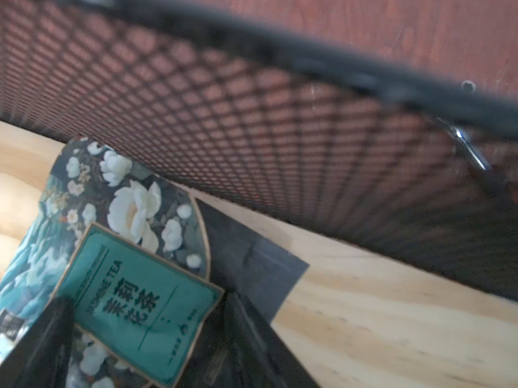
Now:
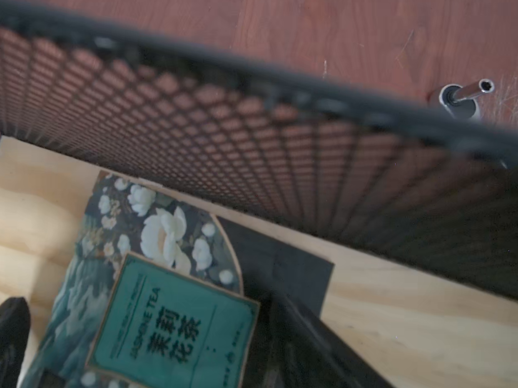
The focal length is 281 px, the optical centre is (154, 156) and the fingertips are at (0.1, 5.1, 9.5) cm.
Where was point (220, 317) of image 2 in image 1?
[180, 296]
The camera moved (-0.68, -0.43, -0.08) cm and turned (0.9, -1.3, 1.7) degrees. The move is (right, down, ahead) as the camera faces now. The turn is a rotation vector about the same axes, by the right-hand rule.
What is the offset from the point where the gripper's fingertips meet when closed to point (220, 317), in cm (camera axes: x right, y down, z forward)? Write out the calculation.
In image 1: (180, 296)
Lens distortion: small, but non-square pixels can throw off triangulation
Estimated depth ≈ 9.1 cm
Right of the camera ≈ 2.2 cm
Down from the camera ≈ 4.9 cm
Offset = (right, down, depth) - fingertips = (2.2, 4.9, 9.1) - (0.1, 5.1, 9.5) = (2.1, -0.2, -0.4) cm
Between the fingers? maybe
